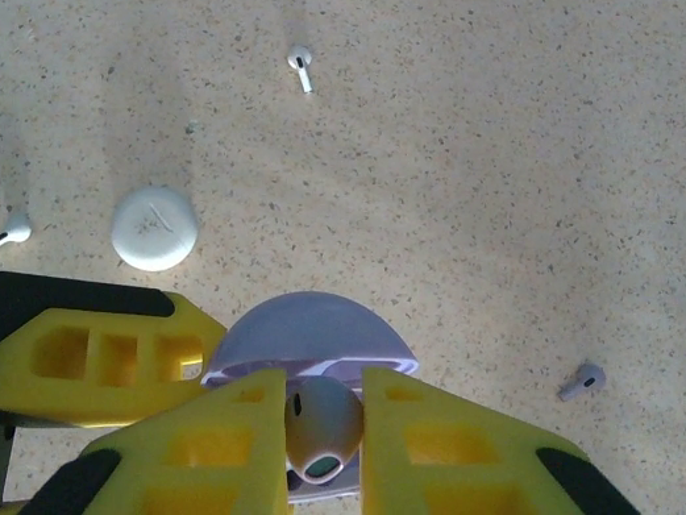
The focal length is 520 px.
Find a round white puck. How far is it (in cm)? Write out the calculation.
Pixel: (154, 228)
Endpoints: (112, 229), (198, 229)
Apparent size = 198 − 112 = 86 px
Actual size ≈ 4.7 cm
Depth = focal length × actual size ÷ apparent size = 520 × 4.7 ÷ 86 = 28.4 cm
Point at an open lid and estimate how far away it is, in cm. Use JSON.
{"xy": [308, 331], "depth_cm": 10.2}
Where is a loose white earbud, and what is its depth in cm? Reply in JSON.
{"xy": [300, 67], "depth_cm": 34.0}
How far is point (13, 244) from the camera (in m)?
0.300
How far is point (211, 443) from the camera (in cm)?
7.1
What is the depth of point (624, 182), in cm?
36.5
